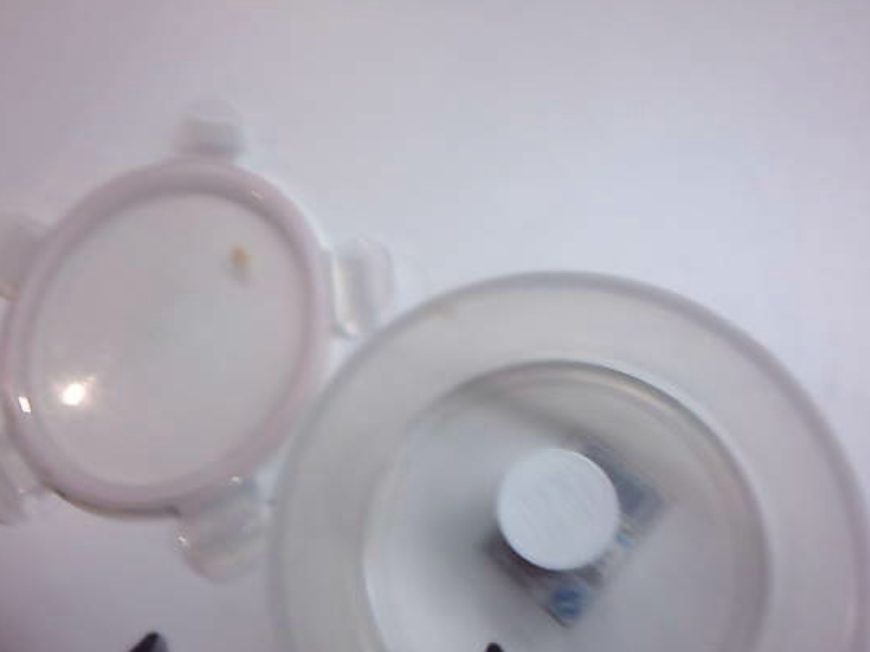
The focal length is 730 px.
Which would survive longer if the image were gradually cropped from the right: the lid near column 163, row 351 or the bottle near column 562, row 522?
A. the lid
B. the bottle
A
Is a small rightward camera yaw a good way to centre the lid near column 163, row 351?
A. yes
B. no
B
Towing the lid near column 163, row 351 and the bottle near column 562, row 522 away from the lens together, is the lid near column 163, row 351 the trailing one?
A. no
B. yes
A
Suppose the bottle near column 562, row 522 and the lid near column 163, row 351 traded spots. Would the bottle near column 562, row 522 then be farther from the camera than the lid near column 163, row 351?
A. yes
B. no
A
